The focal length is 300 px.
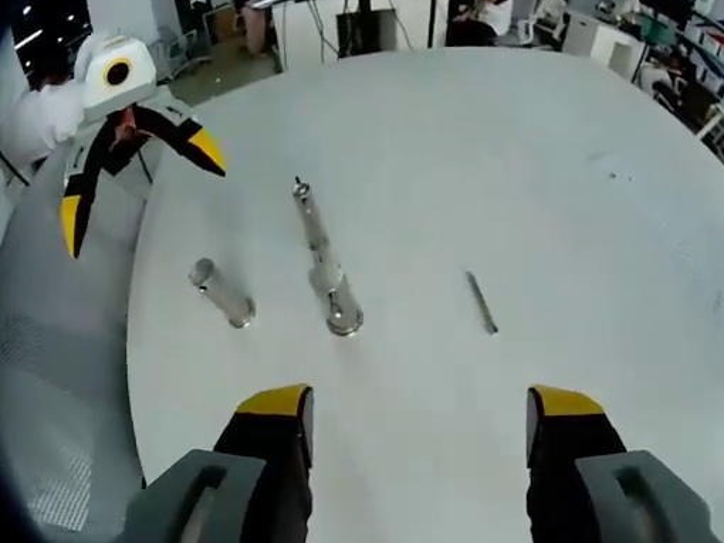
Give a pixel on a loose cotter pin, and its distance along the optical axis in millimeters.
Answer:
(481, 304), 209 millimeters

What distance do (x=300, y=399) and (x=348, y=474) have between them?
106 millimetres

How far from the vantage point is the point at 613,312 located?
0.612 ft

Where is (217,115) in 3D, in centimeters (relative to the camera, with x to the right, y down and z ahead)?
(-25.8, -26.0, 42.4)

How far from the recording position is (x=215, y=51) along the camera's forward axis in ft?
10.71

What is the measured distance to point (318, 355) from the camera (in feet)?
0.67

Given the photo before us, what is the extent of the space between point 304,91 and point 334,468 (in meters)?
0.50

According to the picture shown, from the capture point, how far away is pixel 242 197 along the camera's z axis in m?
0.30

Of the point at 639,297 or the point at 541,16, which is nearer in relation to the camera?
the point at 639,297

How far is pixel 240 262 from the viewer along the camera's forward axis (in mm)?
252

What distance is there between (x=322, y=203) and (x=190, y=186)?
0.19m

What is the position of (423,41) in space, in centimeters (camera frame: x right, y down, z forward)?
(36.4, -158.0, 158.8)

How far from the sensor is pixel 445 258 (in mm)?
234

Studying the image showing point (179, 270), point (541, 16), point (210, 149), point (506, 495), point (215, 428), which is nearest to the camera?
point (506, 495)

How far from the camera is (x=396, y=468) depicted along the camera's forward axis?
15.8cm

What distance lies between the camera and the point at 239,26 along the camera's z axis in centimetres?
284.3

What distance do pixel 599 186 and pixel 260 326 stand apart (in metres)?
0.39

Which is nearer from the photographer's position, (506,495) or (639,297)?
(506,495)
